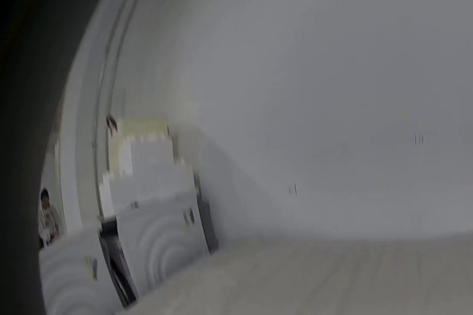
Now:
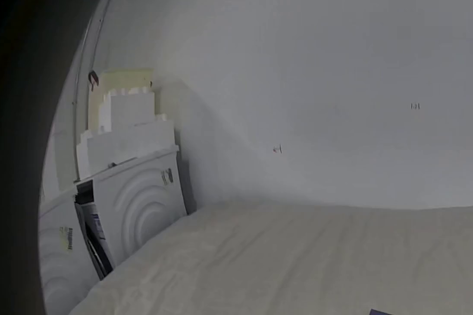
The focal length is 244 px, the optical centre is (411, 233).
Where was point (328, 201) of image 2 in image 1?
[345, 235]
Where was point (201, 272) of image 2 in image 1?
[222, 303]
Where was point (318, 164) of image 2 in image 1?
[332, 200]
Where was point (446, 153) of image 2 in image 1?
[454, 179]
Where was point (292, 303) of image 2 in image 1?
out of view
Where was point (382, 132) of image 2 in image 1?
[390, 165]
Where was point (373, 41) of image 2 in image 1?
[373, 78]
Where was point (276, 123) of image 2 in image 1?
[289, 164]
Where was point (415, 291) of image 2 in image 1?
out of view
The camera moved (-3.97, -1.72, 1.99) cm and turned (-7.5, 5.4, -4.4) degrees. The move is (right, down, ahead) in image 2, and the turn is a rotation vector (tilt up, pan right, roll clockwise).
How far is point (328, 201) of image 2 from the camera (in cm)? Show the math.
Same point in image 1: (345, 235)
Lens distortion: small
With the camera's turn undone = (345, 235) rotated by (7.5, -5.4, 4.4) degrees = (320, 196)
Shift in x = 320 - 328 = -8 px, too small to triangulate
Depth ≈ 113.8 cm
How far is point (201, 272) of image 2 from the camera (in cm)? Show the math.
Same point in image 1: (222, 303)
Lens distortion: too large to triangulate
Depth ≈ 51.7 cm
